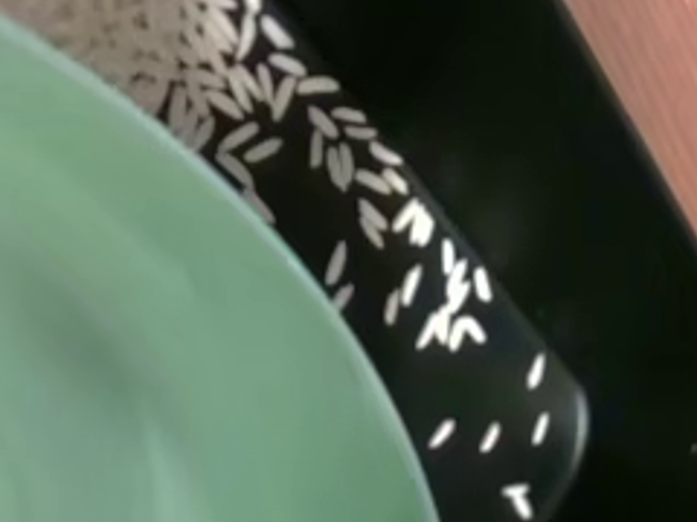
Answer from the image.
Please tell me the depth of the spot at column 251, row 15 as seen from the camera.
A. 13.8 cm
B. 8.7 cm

A

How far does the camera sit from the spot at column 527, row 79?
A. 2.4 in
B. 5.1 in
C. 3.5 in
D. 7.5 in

B

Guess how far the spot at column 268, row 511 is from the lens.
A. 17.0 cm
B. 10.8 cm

B

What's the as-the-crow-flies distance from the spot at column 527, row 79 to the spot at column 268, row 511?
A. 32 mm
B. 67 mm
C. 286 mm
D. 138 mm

B

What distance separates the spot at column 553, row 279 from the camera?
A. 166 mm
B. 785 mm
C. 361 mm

A

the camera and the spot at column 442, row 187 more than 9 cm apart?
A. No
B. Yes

B

